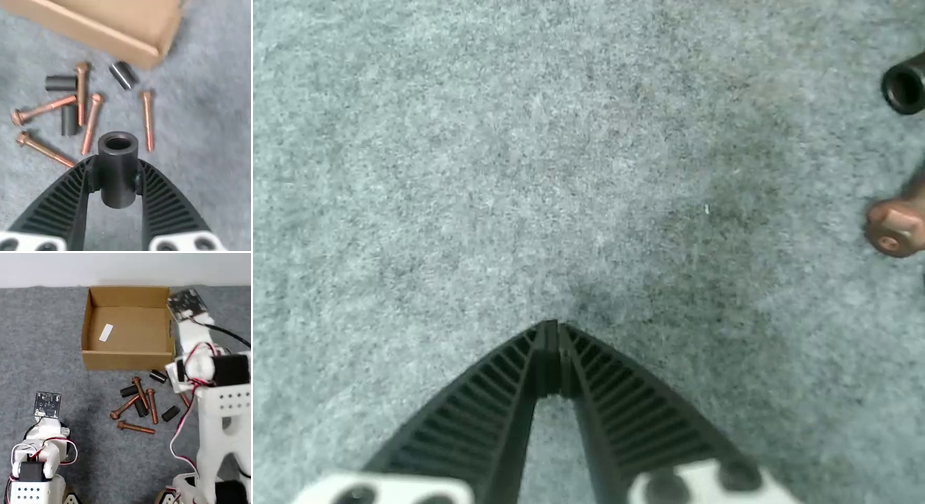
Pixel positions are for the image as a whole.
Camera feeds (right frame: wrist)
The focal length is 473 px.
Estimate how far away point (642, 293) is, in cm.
15.8
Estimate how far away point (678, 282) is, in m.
0.16
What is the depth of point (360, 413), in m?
0.15
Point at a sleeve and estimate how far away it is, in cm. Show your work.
Location: (904, 87)
Opposite edges: (903, 62), (903, 113)
Apparent size = 113 - 62 = 51 px
Real size: about 1.7 cm
Distance from the camera = focal length * real size / apparent size = 473 * 1.7 / 51 = 15.8 cm
